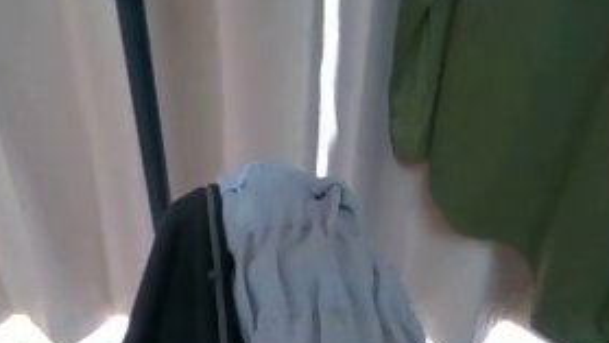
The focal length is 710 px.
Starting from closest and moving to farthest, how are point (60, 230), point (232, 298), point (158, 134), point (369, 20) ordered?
point (232, 298)
point (158, 134)
point (369, 20)
point (60, 230)

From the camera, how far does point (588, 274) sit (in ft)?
2.280

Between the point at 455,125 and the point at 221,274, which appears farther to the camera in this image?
the point at 455,125

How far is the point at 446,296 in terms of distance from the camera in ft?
3.538

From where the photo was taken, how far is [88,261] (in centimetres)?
104.0

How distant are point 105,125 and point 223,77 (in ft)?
0.547

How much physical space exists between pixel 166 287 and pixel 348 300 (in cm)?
2.5

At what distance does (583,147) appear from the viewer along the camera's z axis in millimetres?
660

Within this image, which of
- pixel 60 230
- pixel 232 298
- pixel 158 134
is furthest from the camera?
pixel 60 230

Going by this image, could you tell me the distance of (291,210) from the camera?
4.36 inches

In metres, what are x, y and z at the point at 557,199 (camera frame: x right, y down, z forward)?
(0.233, 0.029, 0.721)

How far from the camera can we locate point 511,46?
677 mm

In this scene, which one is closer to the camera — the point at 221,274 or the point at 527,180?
the point at 221,274

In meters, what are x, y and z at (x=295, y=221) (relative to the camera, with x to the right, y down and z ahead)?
(-0.002, 0.008, 0.109)

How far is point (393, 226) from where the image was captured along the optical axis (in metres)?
0.988

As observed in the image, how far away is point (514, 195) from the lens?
0.758 metres

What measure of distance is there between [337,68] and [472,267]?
381 mm

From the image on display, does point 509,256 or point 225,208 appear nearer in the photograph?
point 225,208

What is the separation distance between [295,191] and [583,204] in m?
0.610

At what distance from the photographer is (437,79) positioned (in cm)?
79.1

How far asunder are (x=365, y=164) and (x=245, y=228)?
0.799 m

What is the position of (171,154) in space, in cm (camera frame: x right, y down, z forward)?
(-17.2, -2.3, 89.6)

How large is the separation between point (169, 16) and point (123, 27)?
0.216 m
